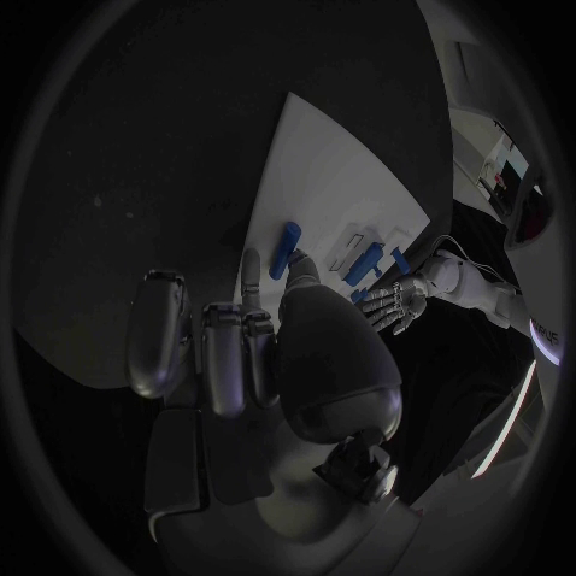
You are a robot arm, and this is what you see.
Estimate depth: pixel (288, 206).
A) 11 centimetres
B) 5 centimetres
A
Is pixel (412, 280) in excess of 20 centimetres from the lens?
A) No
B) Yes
B
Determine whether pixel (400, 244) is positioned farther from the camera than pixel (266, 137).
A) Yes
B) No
A
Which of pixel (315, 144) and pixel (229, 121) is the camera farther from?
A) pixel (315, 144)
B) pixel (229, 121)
A
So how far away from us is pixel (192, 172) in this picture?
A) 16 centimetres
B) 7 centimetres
B
